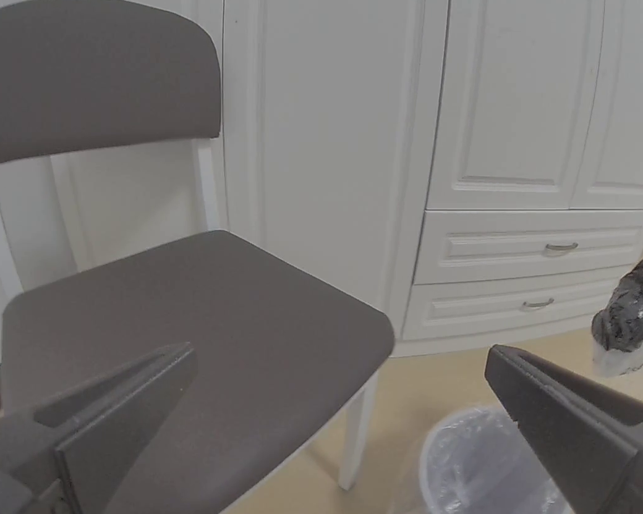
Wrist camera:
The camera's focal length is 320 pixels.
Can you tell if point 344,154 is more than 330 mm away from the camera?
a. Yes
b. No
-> a
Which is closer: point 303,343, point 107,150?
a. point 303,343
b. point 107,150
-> a
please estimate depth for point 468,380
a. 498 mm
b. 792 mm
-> b
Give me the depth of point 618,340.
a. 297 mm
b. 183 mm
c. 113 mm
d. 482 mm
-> a
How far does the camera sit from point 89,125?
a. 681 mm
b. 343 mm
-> b
